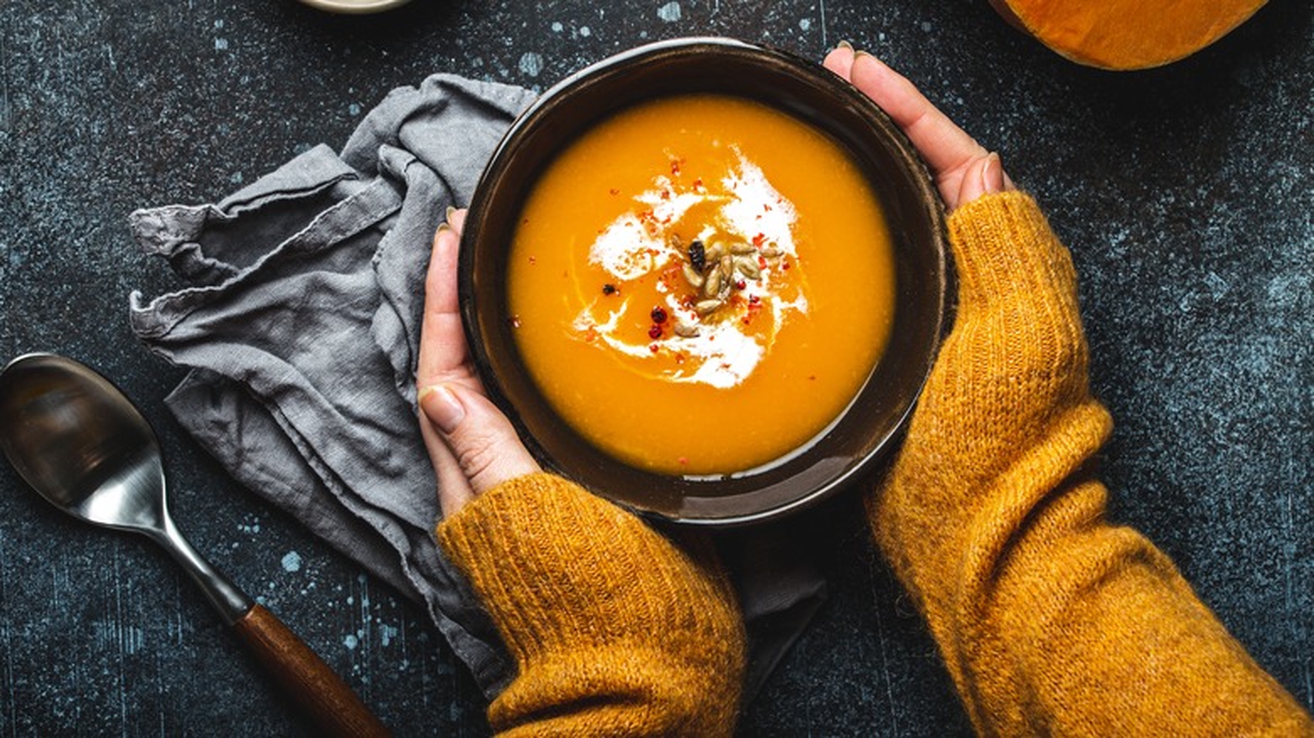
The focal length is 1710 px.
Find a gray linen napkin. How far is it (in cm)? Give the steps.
Pixel: (352, 352)
Edges: (231, 196), (752, 691)
Size in pixels = √((752 − 231)² + (691 − 196)²) = 719 px
Actual size ≈ 25.9 cm
Distance = focal length × actual size ÷ size in pixels = 1710 × 25.9 ÷ 719 = 61.6 cm
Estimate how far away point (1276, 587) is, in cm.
63.6
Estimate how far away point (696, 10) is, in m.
0.637
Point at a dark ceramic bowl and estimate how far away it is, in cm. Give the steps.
Pixel: (801, 103)
Edges: (531, 106), (892, 440)
Size in pixels = √((892 − 531)² + (440 − 106)²) = 492 px
Actual size ≈ 16.2 cm
Distance = focal length × actual size ÷ size in pixels = 1710 × 16.2 ÷ 492 = 56.3 cm
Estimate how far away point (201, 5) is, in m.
0.634
